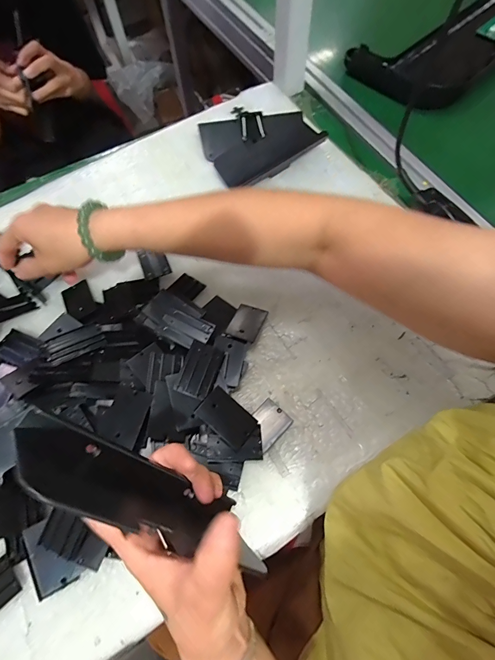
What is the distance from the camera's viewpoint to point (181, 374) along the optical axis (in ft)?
1.141

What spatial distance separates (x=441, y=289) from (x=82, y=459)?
24.6 cm

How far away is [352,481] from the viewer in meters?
0.289

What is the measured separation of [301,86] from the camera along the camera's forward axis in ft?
1.966

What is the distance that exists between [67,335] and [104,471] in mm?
190

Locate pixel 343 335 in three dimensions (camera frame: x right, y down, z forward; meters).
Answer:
(0.113, 0.007, 0.404)

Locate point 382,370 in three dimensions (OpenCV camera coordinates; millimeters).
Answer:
(153, 45, 389)

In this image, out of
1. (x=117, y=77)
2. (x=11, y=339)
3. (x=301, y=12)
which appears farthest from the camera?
(x=117, y=77)

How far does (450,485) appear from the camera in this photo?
0.200m

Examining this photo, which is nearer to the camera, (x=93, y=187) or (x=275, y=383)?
(x=275, y=383)

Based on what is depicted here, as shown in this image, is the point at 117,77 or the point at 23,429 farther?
the point at 117,77

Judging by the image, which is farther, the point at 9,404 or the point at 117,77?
the point at 117,77

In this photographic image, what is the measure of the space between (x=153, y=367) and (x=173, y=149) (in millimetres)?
385

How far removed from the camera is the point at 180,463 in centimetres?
23.1

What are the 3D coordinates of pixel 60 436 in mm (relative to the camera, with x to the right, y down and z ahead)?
(-112, 64, 206)

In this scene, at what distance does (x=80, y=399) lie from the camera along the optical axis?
33.8cm

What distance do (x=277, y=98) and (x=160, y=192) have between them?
0.865ft

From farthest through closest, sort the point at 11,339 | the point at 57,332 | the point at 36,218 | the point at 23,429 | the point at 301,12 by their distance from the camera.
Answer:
the point at 301,12 > the point at 11,339 > the point at 57,332 > the point at 36,218 > the point at 23,429

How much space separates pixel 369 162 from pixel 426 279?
1.270ft

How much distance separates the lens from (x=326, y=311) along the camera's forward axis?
0.417 metres

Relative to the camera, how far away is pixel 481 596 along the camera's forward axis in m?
0.174

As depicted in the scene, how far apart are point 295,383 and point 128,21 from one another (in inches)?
95.92

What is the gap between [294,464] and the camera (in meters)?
0.348
